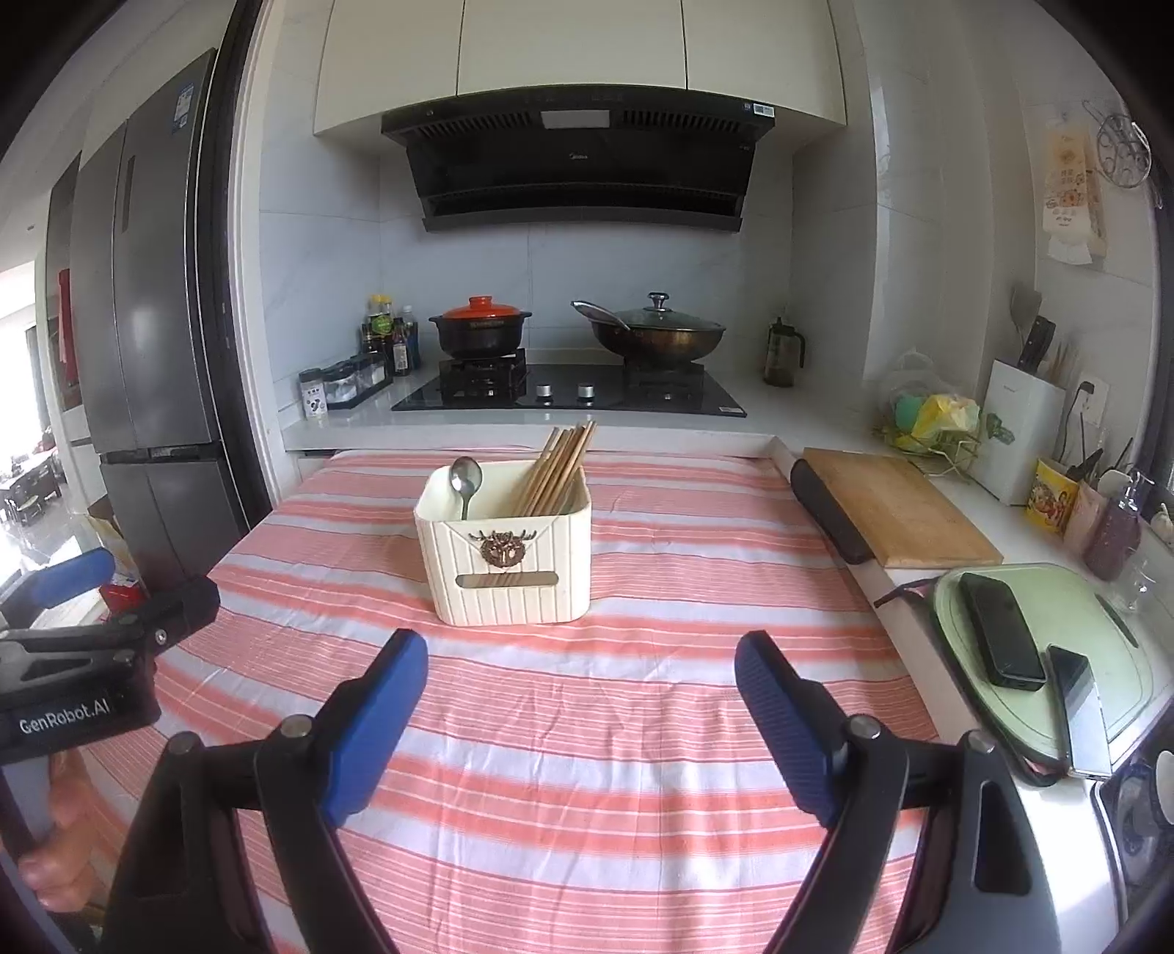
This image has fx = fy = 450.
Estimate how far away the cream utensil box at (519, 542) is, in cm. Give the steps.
Actual span ≈ 15.5 cm
Edge pixels: (421, 547), (590, 539)
Apparent span = sqrt((590 - 421)^2 + (547 - 539)^2) = 169 px
Depth = focal length * actual span / apparent span = 450 * 15.5 / 169 = 41.3 cm
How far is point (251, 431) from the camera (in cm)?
77.1
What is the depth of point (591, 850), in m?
0.243
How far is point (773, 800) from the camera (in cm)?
26.5
